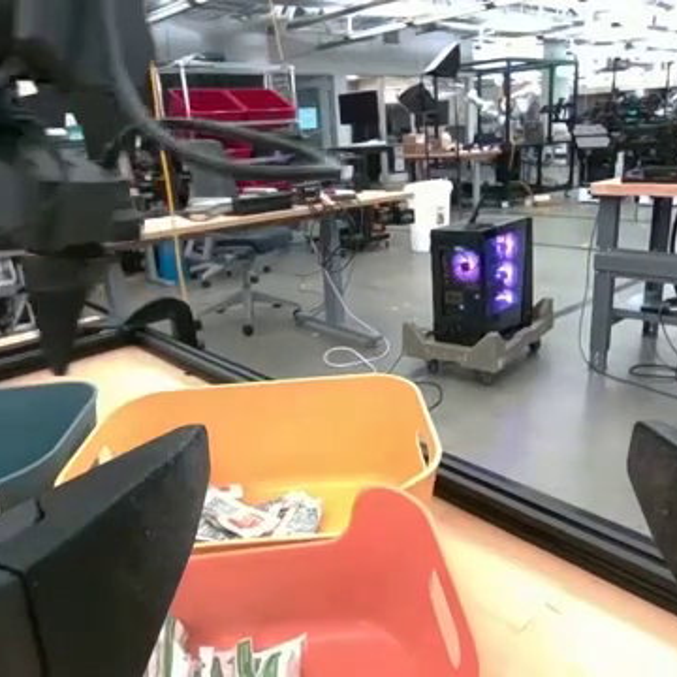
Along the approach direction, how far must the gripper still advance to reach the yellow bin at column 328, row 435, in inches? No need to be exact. 12 in
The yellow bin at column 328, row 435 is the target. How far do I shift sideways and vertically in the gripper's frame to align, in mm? left by 31 mm, down by 164 mm
